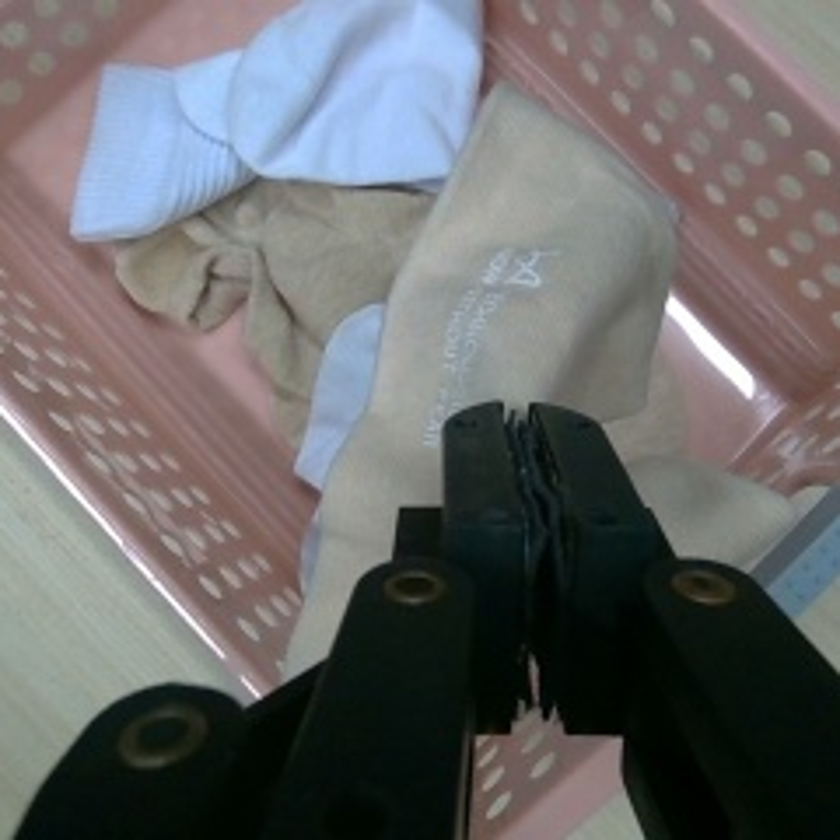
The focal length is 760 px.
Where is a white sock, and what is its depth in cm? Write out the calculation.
Location: (159, 169)
Edges: (88, 148), (246, 180)
Span in the image = sqrt((246 - 88)**2 + (180 - 148)**2) = 161 px
Real span ~ 5.8 cm
Depth = focal length * real span / span in the image = 760 * 5.8 / 161 = 27.4 cm
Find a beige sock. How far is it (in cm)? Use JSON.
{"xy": [299, 246], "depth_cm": 25.6}
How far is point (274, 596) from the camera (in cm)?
23.2
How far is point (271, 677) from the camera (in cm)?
18.7
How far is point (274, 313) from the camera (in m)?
0.256
